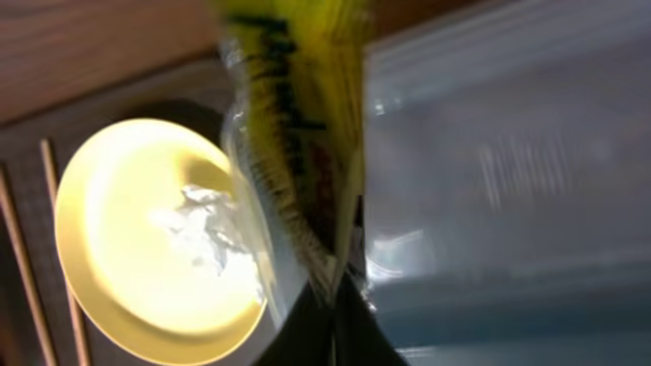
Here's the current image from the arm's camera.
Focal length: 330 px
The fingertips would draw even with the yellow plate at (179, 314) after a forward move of 12.3 cm.
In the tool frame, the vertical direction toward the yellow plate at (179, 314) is down.
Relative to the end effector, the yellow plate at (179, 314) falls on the left.
